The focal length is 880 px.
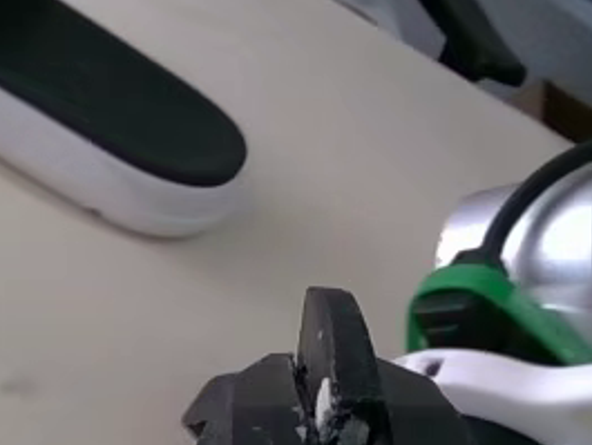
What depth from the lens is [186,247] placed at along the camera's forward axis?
0.32m

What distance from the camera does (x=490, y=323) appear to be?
18.4 cm

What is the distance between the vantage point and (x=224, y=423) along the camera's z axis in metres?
0.08

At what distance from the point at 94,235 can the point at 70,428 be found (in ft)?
0.28

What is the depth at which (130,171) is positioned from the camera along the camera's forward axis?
11.50 inches

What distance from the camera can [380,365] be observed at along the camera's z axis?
0.09m

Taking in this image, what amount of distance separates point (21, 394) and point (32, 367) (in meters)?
0.01

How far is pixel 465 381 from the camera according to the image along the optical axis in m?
0.17

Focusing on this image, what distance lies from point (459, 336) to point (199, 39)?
0.935ft

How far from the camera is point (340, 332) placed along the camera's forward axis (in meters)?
0.09

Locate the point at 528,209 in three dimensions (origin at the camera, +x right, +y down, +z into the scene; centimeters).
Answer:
(5.3, -0.3, 20.7)

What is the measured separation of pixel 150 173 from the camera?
294 millimetres

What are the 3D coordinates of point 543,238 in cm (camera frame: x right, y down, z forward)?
(5.5, 0.4, 19.9)

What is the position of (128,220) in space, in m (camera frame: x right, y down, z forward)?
(-0.057, -0.001, 0.299)

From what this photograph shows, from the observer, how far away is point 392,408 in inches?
2.97
